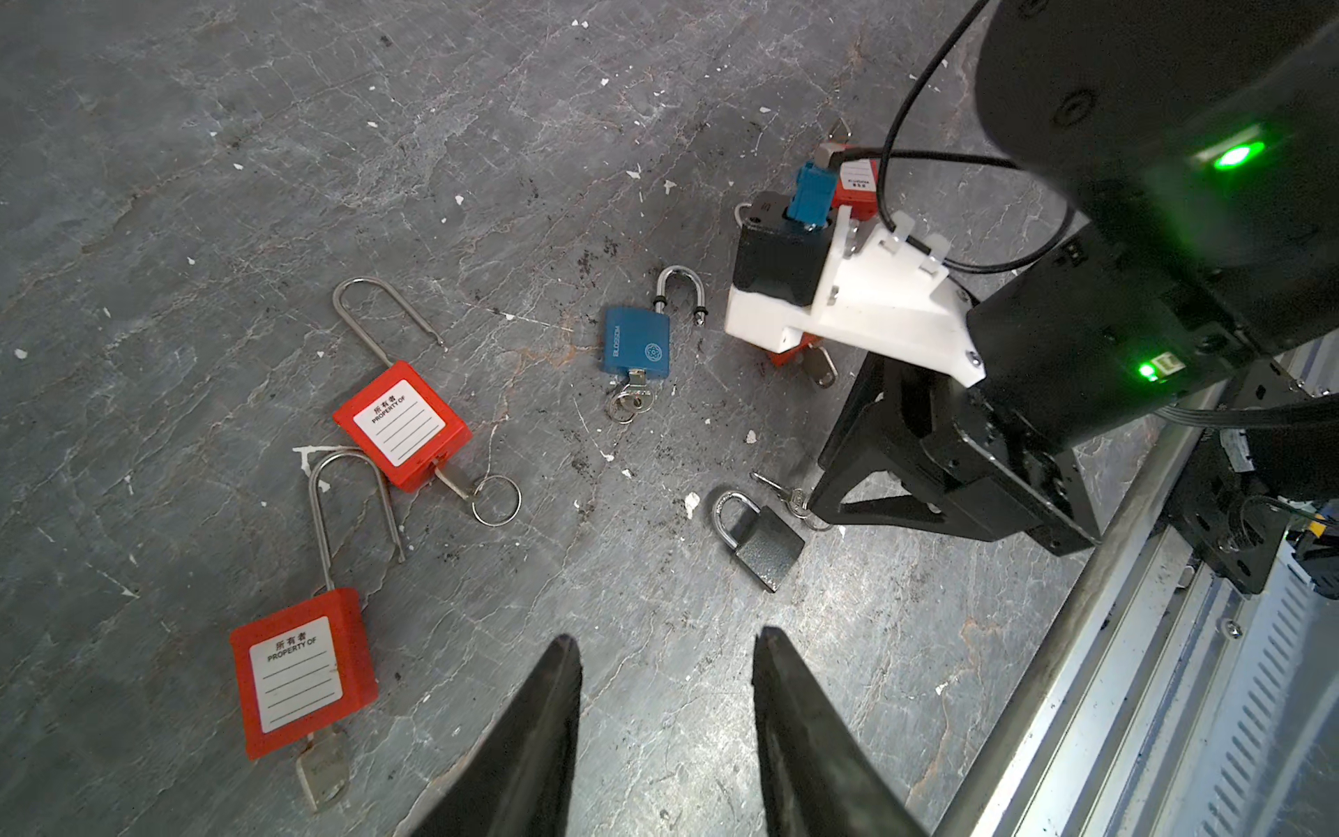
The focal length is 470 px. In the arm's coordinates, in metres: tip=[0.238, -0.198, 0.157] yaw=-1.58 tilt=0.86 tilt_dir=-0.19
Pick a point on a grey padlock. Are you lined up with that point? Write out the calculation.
Grey padlock: pixel (769, 547)
Going straight down, the gripper lands at: (604, 625)
Gap right in the picture ~ 0.083 m
Gap up in the picture ~ 0.034 m
Picture right, in the arm's axes = (cos(yaw), sin(yaw)) = (cos(-1.58), sin(-1.58)) = (-0.009, -1.000)
Picture up, in the arm's axes = (-sin(yaw), cos(yaw)) = (1.000, -0.009)
Move = gap right * picture right + gap up * picture up = 0.083 * (-0.009, -1.000) + 0.034 * (1.000, -0.009) = (0.033, -0.083) m
Target = tip + move = (0.238, -0.198) + (0.033, -0.083) = (0.271, -0.281) m
Distance to move = sqrt(0.033**2 + (-0.083)**2) = 0.089 m
Lined up (within 0.02 m)? 0.089 >= 0.02, so no
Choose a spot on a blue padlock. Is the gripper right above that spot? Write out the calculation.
Blue padlock: pixel (634, 326)
Going straight down, the gripper lands at: (604, 625)
Gap right in the picture ~ 0.010 m
Gap up in the picture ~ 0.144 m
Picture right, in the arm's axes = (cos(yaw), sin(yaw)) = (cos(-1.58), sin(-1.58)) = (-0.009, -1.000)
Picture up, in the arm's axes = (-sin(yaw), cos(yaw)) = (1.000, -0.009)
Move = gap right * picture right + gap up * picture up = 0.010 * (-0.009, -1.000) + 0.144 * (1.000, -0.009) = (0.144, -0.011) m
Target = tip + move = (0.238, -0.198) + (0.144, -0.011) = (0.382, -0.209) m
Distance to move = sqrt(0.144**2 + (-0.011)**2) = 0.144 m
Lined up (within 0.02 m)? 0.144 >= 0.02, so no
